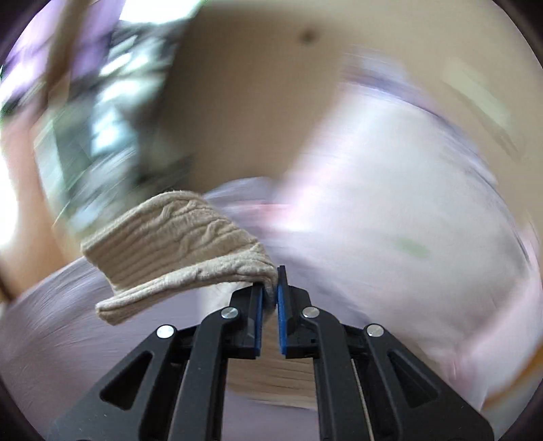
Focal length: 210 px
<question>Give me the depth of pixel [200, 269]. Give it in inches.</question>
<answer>3.9 inches or so.</answer>
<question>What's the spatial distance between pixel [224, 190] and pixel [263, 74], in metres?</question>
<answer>Somewhere around 0.284 metres.</answer>
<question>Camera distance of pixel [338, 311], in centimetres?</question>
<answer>Close to 27.1 centimetres.</answer>
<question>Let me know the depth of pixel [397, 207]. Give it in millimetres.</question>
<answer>234 millimetres from the camera.</answer>
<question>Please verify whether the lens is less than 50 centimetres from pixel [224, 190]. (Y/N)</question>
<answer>Y.</answer>
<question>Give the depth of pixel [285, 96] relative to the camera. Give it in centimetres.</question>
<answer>Roughly 38.7 centimetres from the viewpoint.</answer>
